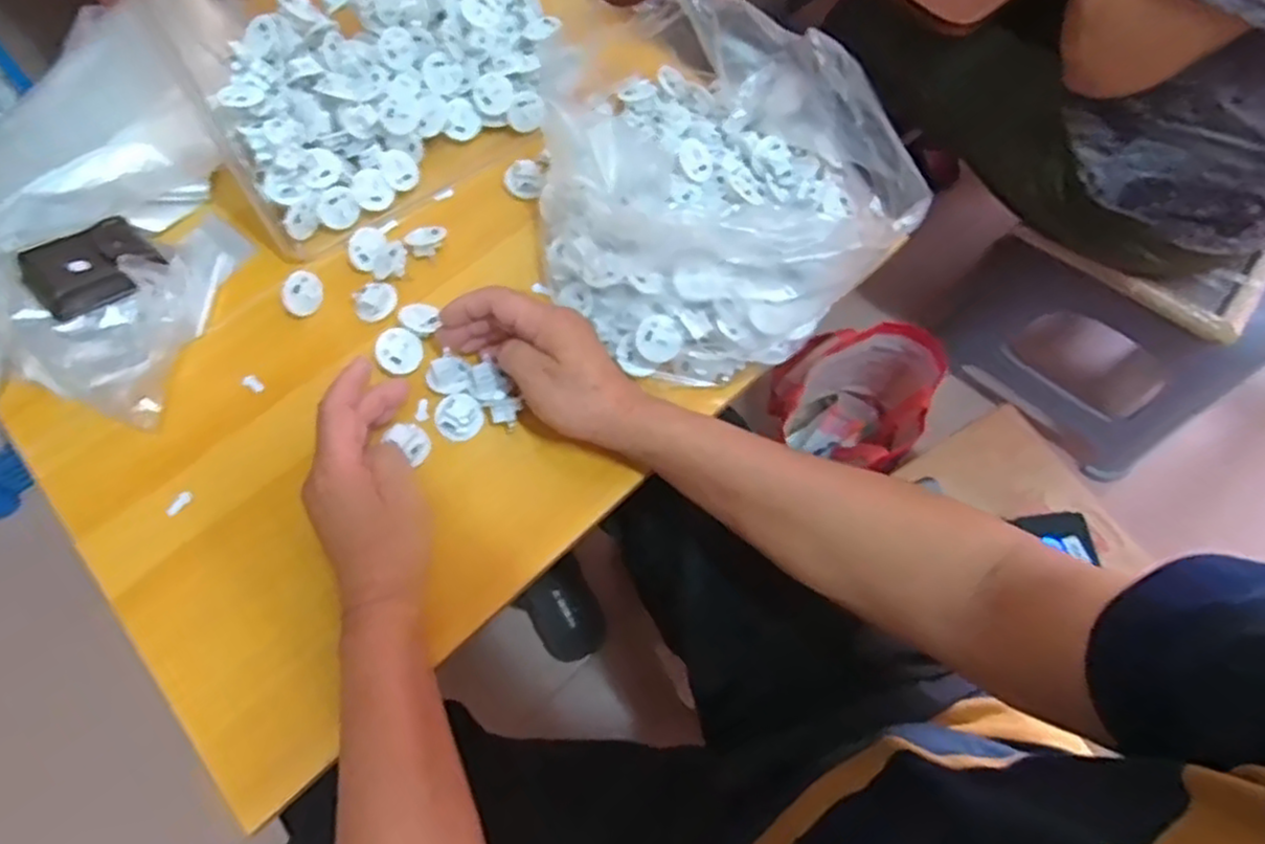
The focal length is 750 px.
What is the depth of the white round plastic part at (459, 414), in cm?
51.8
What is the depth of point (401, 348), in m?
0.530
